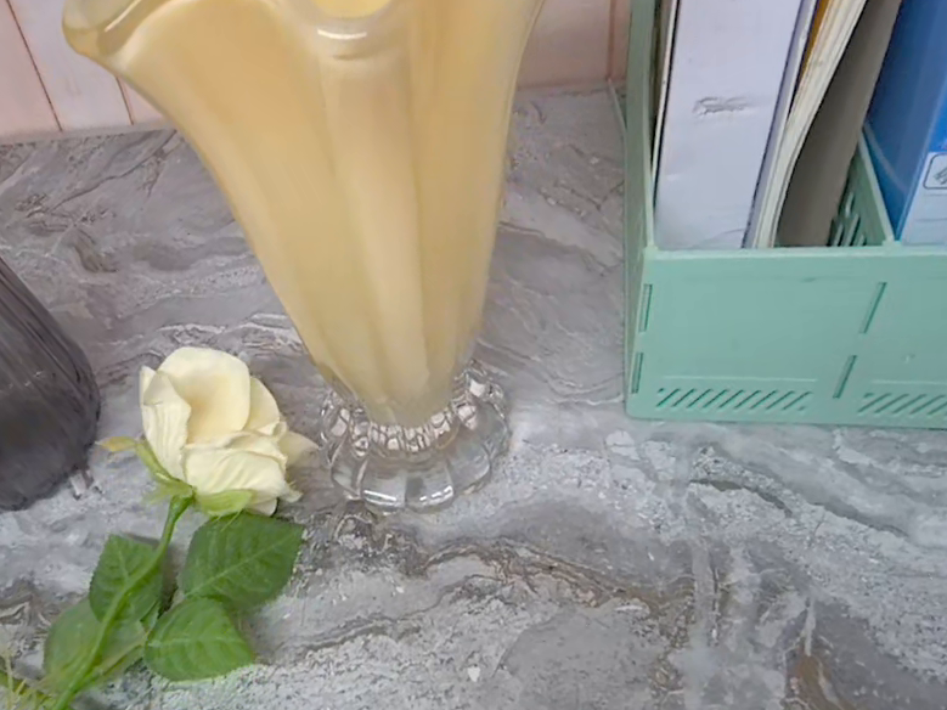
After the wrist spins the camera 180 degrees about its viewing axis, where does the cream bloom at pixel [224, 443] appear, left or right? Right
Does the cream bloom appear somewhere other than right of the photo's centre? Yes
